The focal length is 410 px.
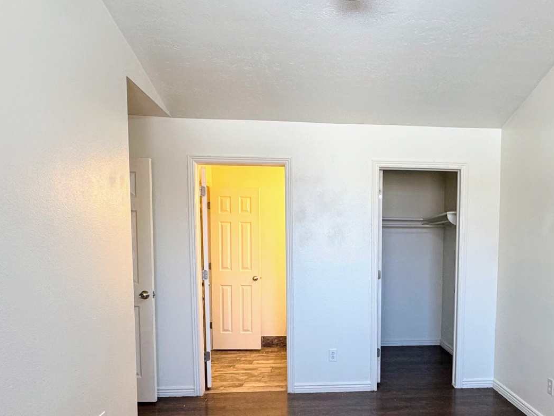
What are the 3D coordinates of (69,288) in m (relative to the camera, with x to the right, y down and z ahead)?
(-0.95, 0.42, 2.17)

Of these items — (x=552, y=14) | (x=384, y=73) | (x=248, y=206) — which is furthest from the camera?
(x=248, y=206)

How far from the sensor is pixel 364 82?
9.99 ft

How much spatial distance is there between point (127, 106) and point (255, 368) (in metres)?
2.75

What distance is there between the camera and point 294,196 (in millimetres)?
3526

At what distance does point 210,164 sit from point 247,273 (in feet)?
6.35

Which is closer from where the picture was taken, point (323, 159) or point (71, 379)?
point (71, 379)

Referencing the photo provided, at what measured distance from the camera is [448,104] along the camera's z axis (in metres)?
3.16

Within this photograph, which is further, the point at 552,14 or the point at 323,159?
the point at 323,159

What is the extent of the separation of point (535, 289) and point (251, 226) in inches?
131

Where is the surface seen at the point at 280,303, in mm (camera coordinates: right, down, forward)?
(91, 1290, 5319)

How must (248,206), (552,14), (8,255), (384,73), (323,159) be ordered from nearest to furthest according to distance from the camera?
(8,255) < (552,14) < (384,73) < (323,159) < (248,206)

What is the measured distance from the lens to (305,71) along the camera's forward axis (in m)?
3.02

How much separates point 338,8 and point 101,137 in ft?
4.87

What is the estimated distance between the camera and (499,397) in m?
2.99

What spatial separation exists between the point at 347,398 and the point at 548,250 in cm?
200

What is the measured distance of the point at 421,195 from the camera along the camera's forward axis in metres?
4.93

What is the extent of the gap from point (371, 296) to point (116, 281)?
6.35 ft

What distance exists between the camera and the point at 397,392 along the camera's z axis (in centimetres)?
329

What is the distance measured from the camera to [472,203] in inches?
133

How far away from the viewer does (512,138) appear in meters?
3.18

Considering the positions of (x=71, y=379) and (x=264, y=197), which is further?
(x=264, y=197)

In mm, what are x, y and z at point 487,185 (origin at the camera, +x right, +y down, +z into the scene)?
(1867, -190, 3388)
